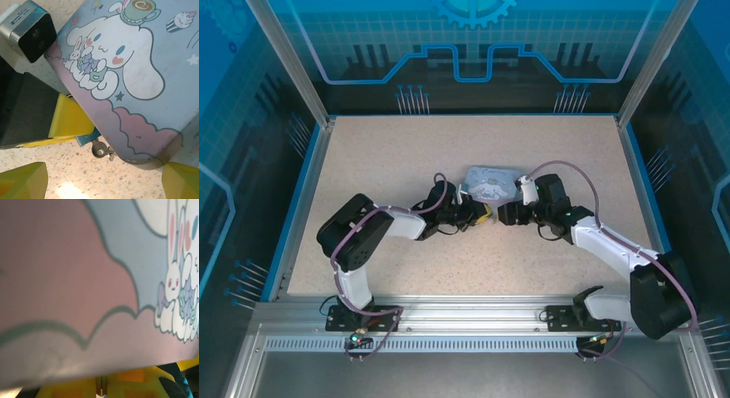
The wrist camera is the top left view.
Looking down the gripper's axis, the fingertips are behind the padlock at (87, 138) by 5.8 cm.
I need to move sideways to line up with the padlock at (87, 138), and the move is 1.4 cm to the left.
